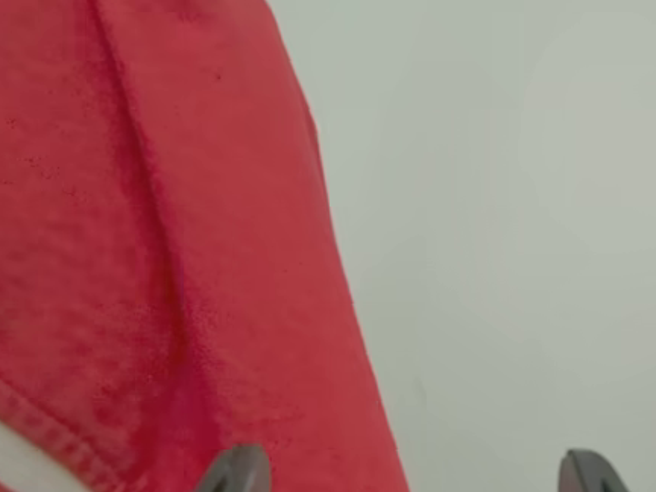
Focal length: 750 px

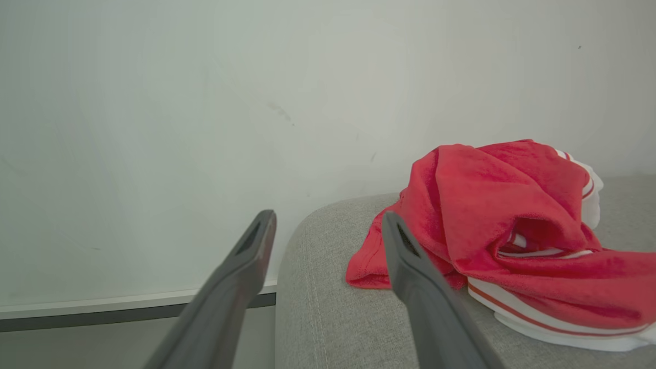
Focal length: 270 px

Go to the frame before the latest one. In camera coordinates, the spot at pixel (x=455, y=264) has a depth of 59.1 cm.
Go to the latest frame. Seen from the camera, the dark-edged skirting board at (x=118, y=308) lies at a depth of 52.4 cm.
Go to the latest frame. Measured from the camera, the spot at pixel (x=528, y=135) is 52.2 cm away.
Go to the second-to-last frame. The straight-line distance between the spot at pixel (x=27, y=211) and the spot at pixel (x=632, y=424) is 49.0 cm.
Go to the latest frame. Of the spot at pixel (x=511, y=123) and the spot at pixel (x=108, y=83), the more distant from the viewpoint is the spot at pixel (x=511, y=123).
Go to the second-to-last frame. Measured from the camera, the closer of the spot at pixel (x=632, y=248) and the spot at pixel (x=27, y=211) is the spot at pixel (x=27, y=211).
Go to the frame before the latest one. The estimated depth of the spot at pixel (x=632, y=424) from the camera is 52.2 cm.
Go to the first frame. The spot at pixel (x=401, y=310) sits 62.6 cm from the camera.
